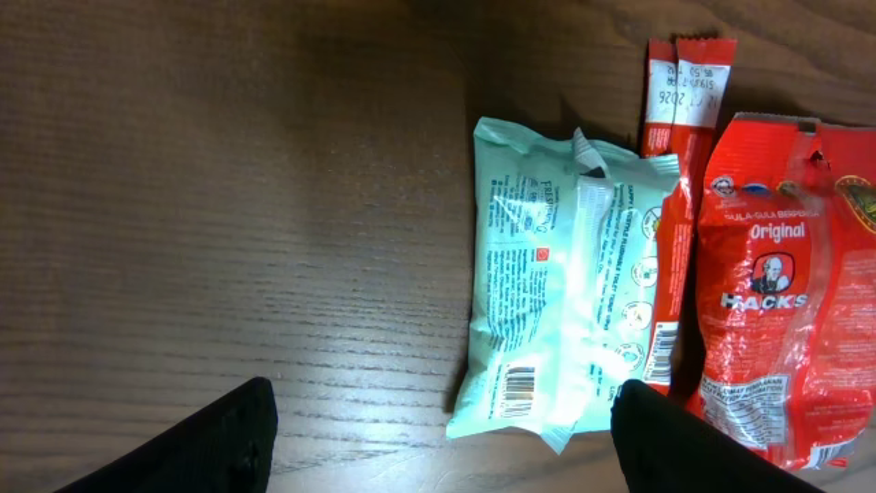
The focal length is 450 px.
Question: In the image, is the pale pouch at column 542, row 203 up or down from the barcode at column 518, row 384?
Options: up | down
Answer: up

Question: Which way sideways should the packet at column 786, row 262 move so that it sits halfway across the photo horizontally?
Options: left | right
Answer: left

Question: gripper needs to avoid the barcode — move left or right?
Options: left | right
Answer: left

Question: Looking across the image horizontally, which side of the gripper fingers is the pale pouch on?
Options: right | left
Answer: right

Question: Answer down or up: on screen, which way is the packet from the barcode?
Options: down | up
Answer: up

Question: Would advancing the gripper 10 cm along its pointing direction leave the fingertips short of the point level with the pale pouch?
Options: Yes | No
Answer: No

